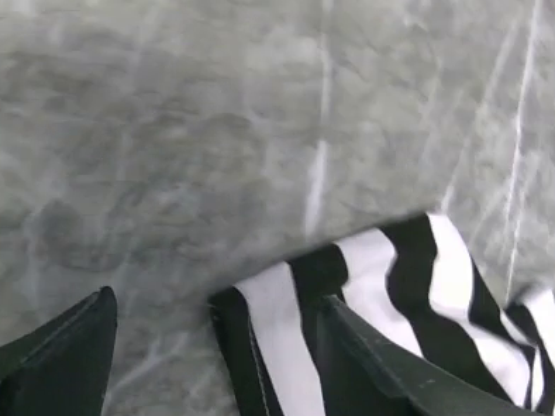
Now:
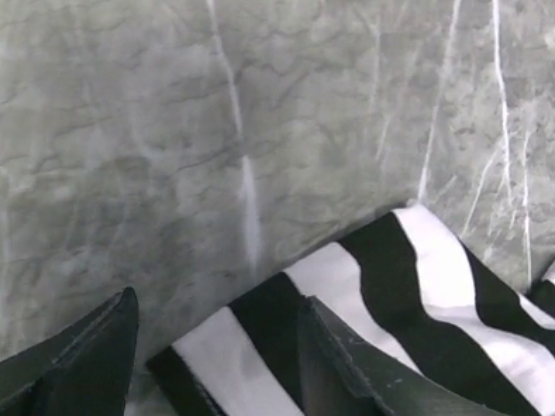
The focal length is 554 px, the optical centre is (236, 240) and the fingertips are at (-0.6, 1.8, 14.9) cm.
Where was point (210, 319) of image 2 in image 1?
[266, 271]
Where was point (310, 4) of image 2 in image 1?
[398, 29]
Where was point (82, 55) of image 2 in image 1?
[222, 21]
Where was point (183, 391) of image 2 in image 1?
[234, 329]
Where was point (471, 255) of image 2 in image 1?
[474, 266]
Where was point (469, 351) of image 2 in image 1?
[463, 344]
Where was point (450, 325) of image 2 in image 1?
[448, 320]
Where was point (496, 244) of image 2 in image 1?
[489, 264]
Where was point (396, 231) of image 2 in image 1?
[426, 231]
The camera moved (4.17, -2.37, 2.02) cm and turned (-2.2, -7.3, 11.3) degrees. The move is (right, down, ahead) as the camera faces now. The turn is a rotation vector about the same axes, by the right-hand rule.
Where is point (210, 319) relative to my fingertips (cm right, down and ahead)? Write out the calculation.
Same point in image 1: (266, 271)
Lens distortion: small
Without the rotation = (266, 271) rotated by (2.2, 7.3, -11.3) degrees = (341, 237)
Disparity in x = 341 - 210 = 131 px
Pixels from centre = 341 - 236 = 105 px
Depth = (focal length · move right - pixels from centre · move ahead) / disparity = (554 · 4.17 - 105 · 2.02) / 131 = (2310.18 - 212.1) / 131 = 2098.08 / 131 = 16.0 cm
Right of the camera = (x - centre x) · depth / focal length = (210 - 236) · 16.0 / 554 = -0.8 cm
Down from the camera = (y - centre y) · depth / focal length = (319 - 240) · 16.0 / 554 = 2.3 cm
Offset = (right, down, depth) - fingertips = (-0.8, 2.3, 16.0) - (-0.6, 1.8, 14.9) = (-0.2, 0.5, 1.1) cm
Between the fingers? maybe
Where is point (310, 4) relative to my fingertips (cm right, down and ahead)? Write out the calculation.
Same point in image 1: (398, 29)
Lens distortion: small
Without the rotation = (398, 29) rotated by (2.2, 7.3, -11.3) degrees = (431, -42)
Disparity in x = 431 - 310 = 121 px
Pixels from centre = 431 - 236 = 195 px
Depth = (focal length · move right - pixels from centre · move ahead) / disparity = (554 · 4.17 - 195 · 2.02) / 121 = (2310.18 - 393.9) / 121 = 1916.28 / 121 = 15.8 cm
Right of the camera = (x - centre x) · depth / focal length = (310 - 236) · 15.8 / 554 = 2.1 cm
Down from the camera = (y - centre y) · depth / focal length = (4 - 240) · 15.8 / 554 = -6.7 cm
Offset = (right, down, depth) - fingertips = (2.1, -6.7, 15.8) - (-0.6, 1.8, 14.9) = (2.7, -8.5, 0.9) cm
Between the fingers? no
